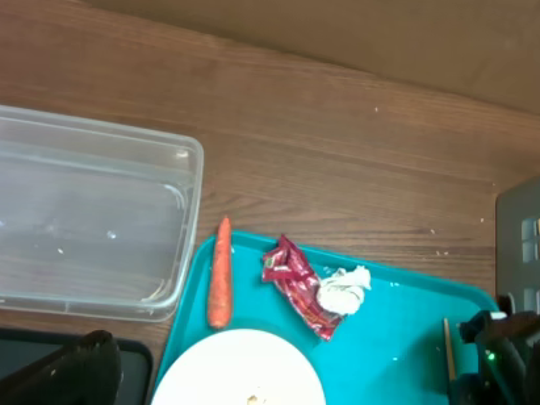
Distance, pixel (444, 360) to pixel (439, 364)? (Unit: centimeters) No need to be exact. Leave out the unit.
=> 1
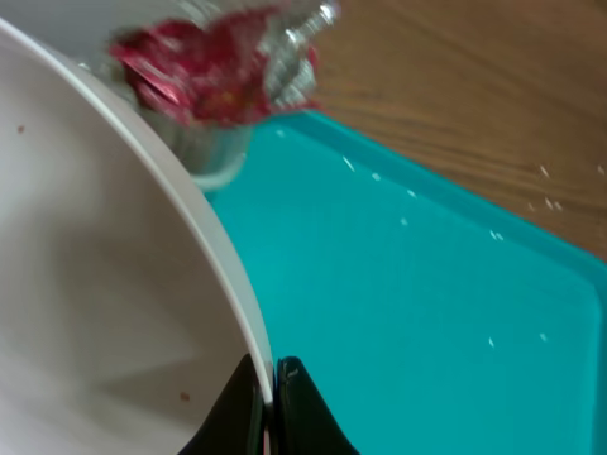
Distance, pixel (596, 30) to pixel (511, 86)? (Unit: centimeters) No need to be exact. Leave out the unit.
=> 18
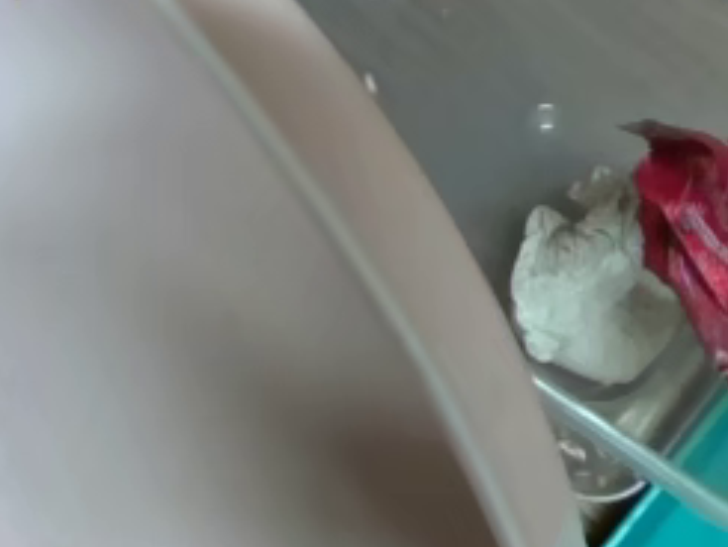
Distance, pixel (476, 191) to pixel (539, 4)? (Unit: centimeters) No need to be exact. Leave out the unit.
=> 7
